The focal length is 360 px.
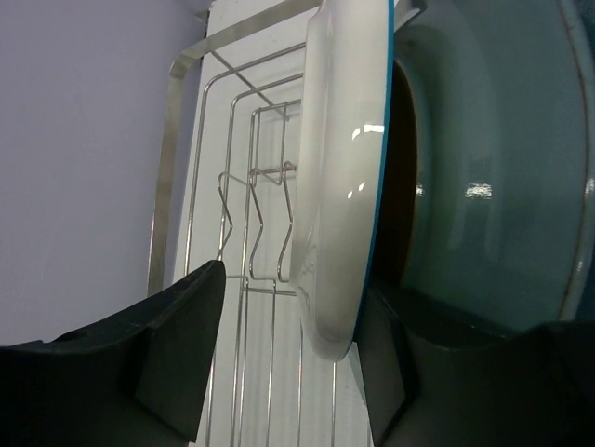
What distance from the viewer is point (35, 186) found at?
35.1 cm

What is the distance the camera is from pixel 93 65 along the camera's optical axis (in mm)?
383

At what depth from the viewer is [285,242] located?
33.7 centimetres

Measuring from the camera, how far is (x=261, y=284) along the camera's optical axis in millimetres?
354

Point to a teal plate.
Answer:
[493, 168]

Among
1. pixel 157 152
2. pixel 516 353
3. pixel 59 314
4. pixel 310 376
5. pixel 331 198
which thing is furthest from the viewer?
pixel 157 152

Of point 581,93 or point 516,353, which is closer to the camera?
point 516,353

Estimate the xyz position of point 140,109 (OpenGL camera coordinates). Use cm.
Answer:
(-18.9, 14.1, -42.7)

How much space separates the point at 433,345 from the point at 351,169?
4.9 cm

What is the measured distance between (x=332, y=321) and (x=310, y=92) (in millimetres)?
72

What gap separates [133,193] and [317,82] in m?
0.376

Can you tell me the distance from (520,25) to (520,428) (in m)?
0.094

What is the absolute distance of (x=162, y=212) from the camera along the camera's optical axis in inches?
10.92

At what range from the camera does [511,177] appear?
0.085 meters

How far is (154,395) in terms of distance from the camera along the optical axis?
80 mm

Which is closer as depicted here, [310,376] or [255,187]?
[310,376]

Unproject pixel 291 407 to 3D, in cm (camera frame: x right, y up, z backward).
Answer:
(-0.8, -15.6, -31.6)

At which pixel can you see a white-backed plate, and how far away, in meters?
(339, 186), 0.096 meters

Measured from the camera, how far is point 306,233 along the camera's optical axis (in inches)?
4.69
